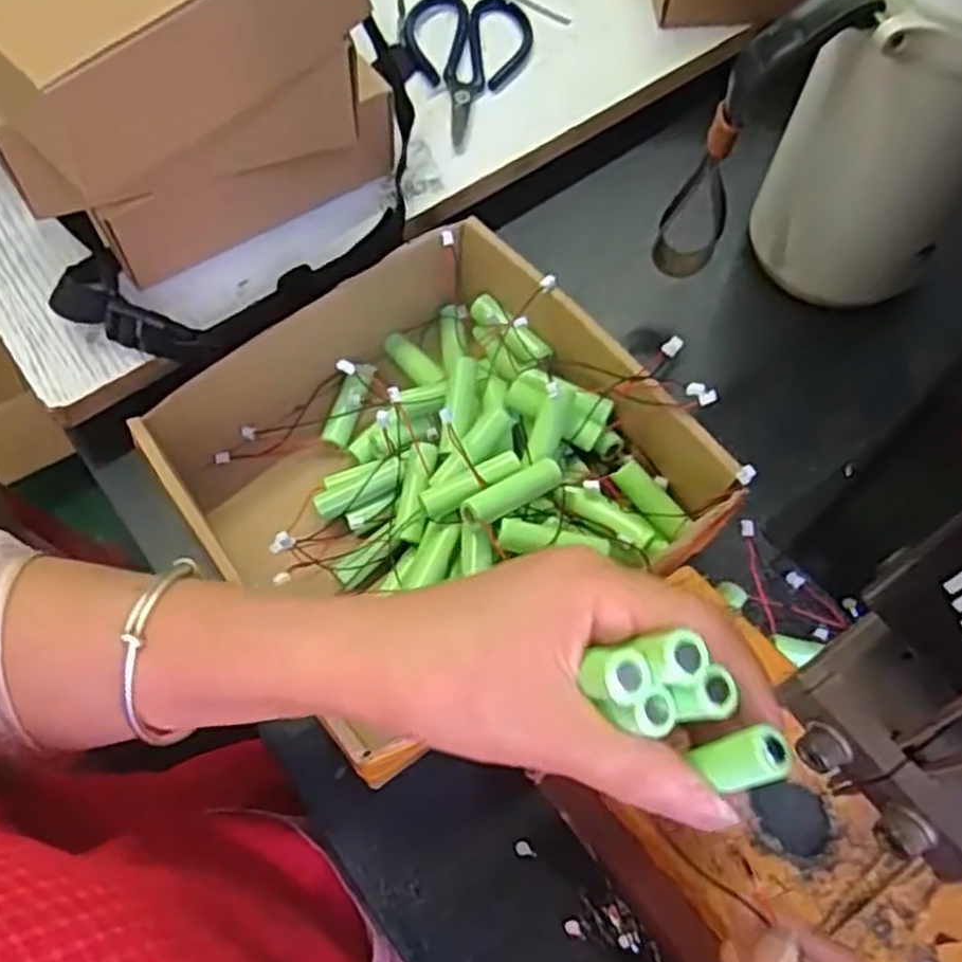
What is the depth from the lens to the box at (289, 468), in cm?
40.0
